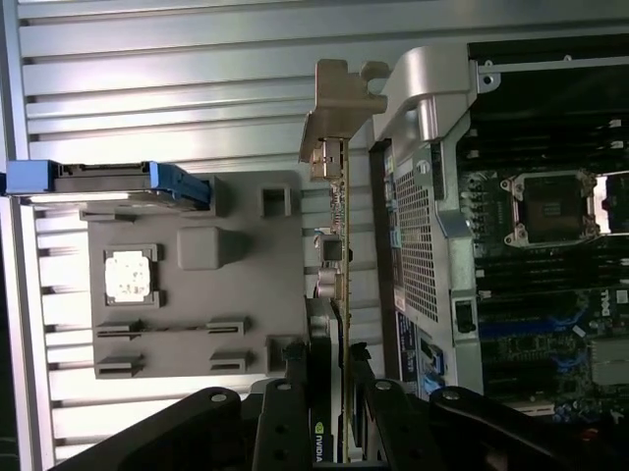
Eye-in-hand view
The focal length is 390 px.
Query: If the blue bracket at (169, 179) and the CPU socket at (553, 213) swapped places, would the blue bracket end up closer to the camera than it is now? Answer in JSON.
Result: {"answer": "no"}
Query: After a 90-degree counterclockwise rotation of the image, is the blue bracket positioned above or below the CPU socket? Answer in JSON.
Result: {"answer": "below"}
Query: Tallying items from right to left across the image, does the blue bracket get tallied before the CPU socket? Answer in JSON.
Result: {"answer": "no"}
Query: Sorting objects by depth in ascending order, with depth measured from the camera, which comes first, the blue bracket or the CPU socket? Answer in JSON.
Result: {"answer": "the blue bracket"}
